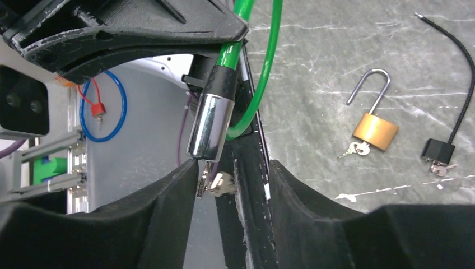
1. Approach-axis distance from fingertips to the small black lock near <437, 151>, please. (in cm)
13.0
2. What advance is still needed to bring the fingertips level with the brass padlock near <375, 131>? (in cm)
17.9
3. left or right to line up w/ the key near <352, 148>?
right
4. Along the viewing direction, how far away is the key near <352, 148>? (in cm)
42.2
